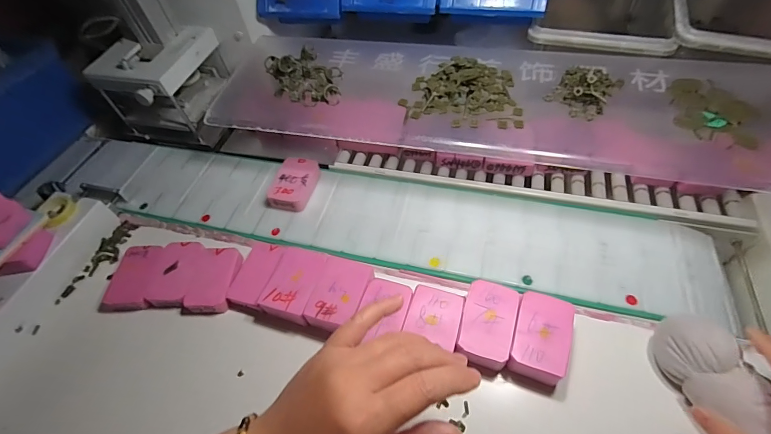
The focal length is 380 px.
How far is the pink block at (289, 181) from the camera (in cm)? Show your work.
Edge pixels: (306, 159), (281, 209)
True size ≈ 7.1 cm
Apparent size = sqrt((306 - 281)^2 + (209 - 159)^2) = 56 px
Distance from the camera = focal length * true size / apparent size = 380 * 7.1 / 56 = 48.2 cm
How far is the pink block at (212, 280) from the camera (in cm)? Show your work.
Edge pixels: (223, 248), (203, 314)
True size ≈ 7.6 cm
Apparent size = sqrt((223 - 203)^2 + (314 - 248)^2) = 69 px
Distance from the camera = focal length * true size / apparent size = 380 * 7.6 / 69 = 41.9 cm
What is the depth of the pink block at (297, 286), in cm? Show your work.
Edge pixels: (302, 248), (279, 317)
True size ≈ 7.5 cm
Apparent size = sqrt((302 - 279)^2 + (317 - 248)^2) = 73 px
Distance from the camera = focal length * true size / apparent size = 380 * 7.5 / 73 = 39.0 cm
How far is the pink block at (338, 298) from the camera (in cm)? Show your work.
Edge pixels: (354, 261), (322, 328)
True size ≈ 7.5 cm
Apparent size = sqrt((354 - 322)^2 + (328 - 261)^2) = 74 px
Distance from the camera = focal length * true size / apparent size = 380 * 7.5 / 74 = 38.5 cm
